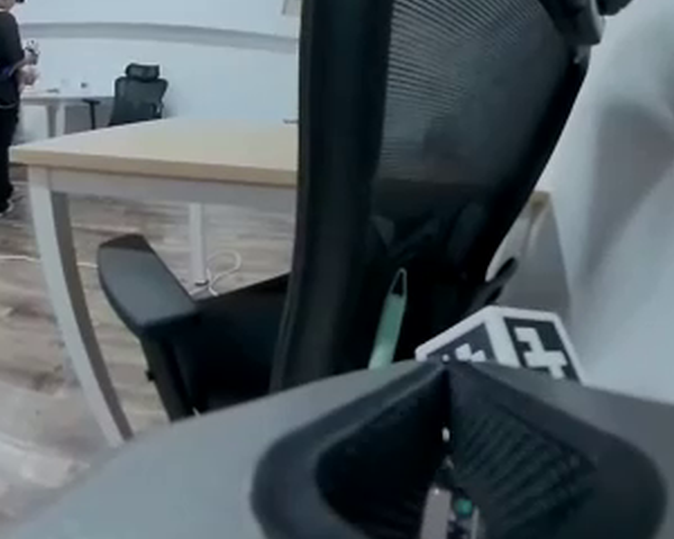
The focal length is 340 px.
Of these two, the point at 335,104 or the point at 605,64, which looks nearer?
the point at 335,104

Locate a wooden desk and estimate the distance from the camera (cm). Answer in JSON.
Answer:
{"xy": [160, 156], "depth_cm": 55.7}

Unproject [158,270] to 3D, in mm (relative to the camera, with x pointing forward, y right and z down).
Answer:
(471, -245, 8)

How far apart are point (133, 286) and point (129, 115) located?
126.06 inches

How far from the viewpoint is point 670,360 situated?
1.106 ft

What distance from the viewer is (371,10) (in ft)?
0.508

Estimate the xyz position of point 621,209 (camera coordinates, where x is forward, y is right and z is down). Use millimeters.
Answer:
(413, 448, -78)

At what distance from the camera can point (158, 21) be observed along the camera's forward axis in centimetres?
267.5

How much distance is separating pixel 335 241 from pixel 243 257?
172.9cm

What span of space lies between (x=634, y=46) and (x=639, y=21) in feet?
0.151

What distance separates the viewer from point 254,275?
1753mm

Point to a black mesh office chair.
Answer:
(454, 50)

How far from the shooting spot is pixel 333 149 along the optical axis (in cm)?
21.0

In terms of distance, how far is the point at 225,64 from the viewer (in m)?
2.975

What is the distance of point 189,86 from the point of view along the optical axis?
3060 mm

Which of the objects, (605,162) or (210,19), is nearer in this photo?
(605,162)

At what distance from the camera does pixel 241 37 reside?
2.858 m

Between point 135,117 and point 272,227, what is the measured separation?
1838 mm

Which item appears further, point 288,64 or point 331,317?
point 288,64
